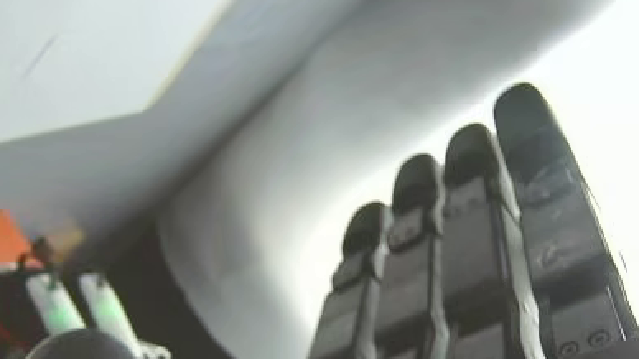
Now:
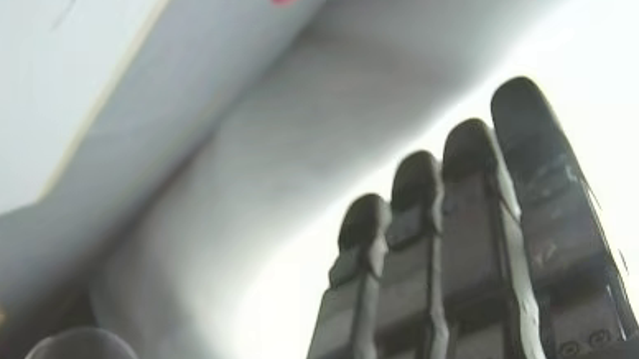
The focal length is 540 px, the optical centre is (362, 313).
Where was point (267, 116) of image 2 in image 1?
[362, 45]
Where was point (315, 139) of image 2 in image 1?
[409, 71]
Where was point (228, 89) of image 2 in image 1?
[329, 12]
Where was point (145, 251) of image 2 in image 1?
[220, 184]
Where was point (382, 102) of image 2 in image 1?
[486, 35]
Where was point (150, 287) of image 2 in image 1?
[221, 222]
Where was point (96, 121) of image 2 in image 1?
[214, 25]
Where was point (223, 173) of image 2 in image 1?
[308, 105]
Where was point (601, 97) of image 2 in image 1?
out of view
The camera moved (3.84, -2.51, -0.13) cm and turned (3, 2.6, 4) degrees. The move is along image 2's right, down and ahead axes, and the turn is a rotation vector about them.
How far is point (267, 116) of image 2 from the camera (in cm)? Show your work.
In image 1: (362, 45)
Lens distortion: small
Without the rotation = (362, 45) rotated by (-3, -2.6, -4) degrees = (320, 80)
Parallax in x = 320 - 267 = 53 px
Pixels from centre = 320 - 362 = -42 px
Depth = (focal length * move right - pixels from centre * move ahead) / parallax = (540 * 3.84 - (-42) * (-0.13)) / 53 = (2073.6 - 5.46) / 53 = 2068.14 / 53 = 39.0 cm
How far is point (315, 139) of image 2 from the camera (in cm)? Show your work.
In image 1: (409, 71)
Lens distortion: small
Without the rotation = (409, 71) rotated by (-3, -2.6, -4) degrees = (368, 103)
Parallax in x = 368 - 315 = 53 px
Pixels from centre = 368 - 362 = 6 px
Depth = (focal length * move right - pixels from centre * move ahead) / parallax = (540 * 3.84 - 6 * (-0.13)) / 53 = (2073.6 - (-0.78)) / 53 = 2074.38 / 53 = 39.1 cm
